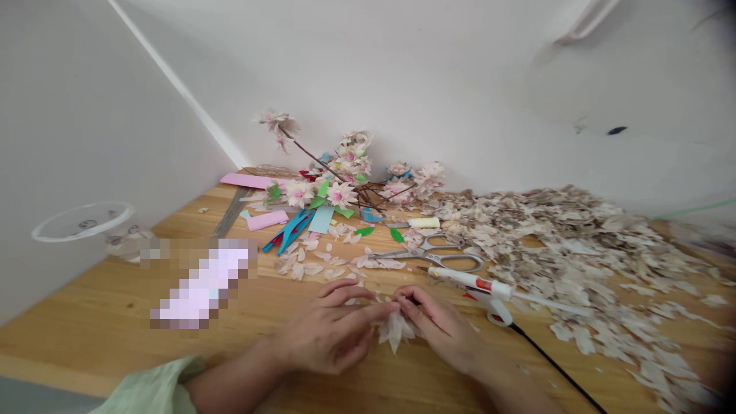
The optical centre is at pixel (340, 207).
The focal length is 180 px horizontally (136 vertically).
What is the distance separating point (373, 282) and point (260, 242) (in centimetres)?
22.6

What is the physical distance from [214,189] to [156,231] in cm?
17.9

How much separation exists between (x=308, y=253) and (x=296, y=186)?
0.189 meters

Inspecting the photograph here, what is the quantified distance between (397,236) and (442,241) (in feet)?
0.331

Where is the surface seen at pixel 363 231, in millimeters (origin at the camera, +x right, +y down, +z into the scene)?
(50, 72, 405)

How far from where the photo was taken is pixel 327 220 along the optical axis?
422 mm

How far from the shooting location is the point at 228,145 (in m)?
0.547

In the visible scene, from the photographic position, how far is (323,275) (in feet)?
1.026

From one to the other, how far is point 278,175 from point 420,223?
1.427 feet

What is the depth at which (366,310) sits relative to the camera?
18.2cm

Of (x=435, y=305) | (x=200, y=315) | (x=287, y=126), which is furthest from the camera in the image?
(x=287, y=126)

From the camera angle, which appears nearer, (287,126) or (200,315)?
(200,315)

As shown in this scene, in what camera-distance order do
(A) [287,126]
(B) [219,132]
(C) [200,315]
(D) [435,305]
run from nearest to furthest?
1. (D) [435,305]
2. (C) [200,315]
3. (A) [287,126]
4. (B) [219,132]

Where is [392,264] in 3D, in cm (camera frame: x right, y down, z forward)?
(9.3, 14.1, 33.7)

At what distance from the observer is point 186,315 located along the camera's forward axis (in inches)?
10.28

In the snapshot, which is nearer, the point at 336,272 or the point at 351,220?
the point at 336,272

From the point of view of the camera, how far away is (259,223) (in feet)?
1.303

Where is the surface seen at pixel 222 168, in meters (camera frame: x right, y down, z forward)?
(-0.337, -0.144, 0.515)

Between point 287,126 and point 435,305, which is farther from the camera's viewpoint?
point 287,126

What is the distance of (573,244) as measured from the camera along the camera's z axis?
0.419 meters

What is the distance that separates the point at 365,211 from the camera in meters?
0.441

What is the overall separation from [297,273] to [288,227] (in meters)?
0.118

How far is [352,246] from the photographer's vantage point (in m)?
0.371
